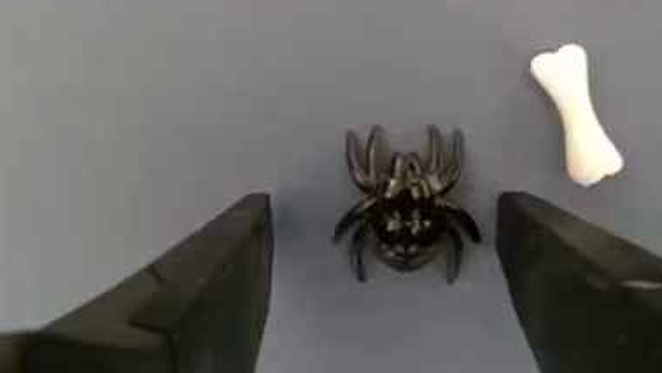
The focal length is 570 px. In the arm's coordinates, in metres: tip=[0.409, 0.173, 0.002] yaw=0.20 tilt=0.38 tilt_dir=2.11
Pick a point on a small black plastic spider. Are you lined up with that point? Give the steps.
Small black plastic spider: at (407, 205)
Where the gripper would land: (388, 227)
Gap right in the image ≈ 0.004 m
Gap up in the image ≈ 0.004 m
Image right, in the arm's axes = (cos(yaw), sin(yaw)) = (cos(0.20), sin(0.20)) = (0.980, 0.199)
Image up, in the arm's axes = (-sin(yaw), cos(yaw)) = (-0.199, 0.980)
Move = gap right * image right + gap up * image up = 0.004 * (0.980, 0.199) + 0.004 * (-0.199, 0.980) = (0.003, 0.005) m
New position = tip + move = (0.409, 0.173) + (0.003, 0.005) = (0.412, 0.178) m
Length of the move = sqrt(0.003^2 + 0.005^2) = 0.006 m
Lined up (within 0.02 m)? 0.006 < 0.02, so yes
